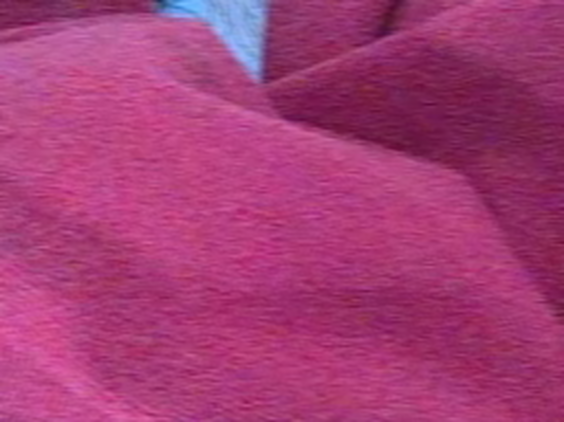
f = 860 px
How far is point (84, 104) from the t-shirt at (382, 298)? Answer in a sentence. I'd say 4.0 centimetres.
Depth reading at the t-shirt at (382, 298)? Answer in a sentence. That's 9.4 centimetres.
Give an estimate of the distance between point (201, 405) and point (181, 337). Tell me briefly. Looks like 0.8 centimetres.
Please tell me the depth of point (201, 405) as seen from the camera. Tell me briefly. About 9.0 centimetres.
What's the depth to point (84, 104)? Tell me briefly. 10.0 centimetres or so.
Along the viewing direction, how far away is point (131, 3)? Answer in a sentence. I'd estimate 16.6 centimetres.
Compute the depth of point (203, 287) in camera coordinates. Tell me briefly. Close to 9.3 centimetres.
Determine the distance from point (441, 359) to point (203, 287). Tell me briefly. roughly 2.7 centimetres
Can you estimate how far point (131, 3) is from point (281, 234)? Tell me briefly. roughly 8.6 centimetres
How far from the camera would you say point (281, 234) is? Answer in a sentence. It's roughly 9.5 centimetres from the lens.
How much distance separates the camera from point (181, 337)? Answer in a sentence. That's 9.2 centimetres.
